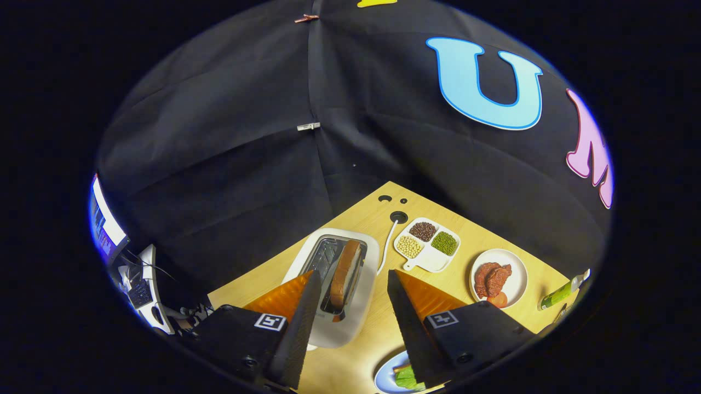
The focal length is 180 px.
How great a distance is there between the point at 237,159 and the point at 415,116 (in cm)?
63.6

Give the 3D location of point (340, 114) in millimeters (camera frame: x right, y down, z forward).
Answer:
(-64, -430, 665)

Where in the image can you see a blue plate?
(383, 377)

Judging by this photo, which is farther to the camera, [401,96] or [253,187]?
[253,187]

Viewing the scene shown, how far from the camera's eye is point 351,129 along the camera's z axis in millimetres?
701

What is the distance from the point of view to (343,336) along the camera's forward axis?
15.9cm

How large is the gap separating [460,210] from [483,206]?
0.095m

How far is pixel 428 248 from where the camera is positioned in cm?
42.6

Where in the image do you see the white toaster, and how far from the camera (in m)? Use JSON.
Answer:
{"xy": [351, 317], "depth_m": 0.182}

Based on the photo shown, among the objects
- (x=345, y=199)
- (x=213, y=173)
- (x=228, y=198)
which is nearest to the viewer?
(x=213, y=173)

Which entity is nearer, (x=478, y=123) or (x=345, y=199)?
(x=478, y=123)

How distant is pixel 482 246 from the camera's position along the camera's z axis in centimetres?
41.9

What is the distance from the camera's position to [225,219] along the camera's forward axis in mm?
593

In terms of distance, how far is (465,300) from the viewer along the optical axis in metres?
0.303

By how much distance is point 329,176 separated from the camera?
2.967 feet

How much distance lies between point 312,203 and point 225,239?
1.531 feet

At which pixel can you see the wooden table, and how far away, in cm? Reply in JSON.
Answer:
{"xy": [465, 247], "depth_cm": 43.0}

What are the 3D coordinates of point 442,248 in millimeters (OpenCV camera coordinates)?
(230, 133, 422)

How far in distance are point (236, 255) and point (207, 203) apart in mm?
319

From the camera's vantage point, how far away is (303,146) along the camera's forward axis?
718 mm
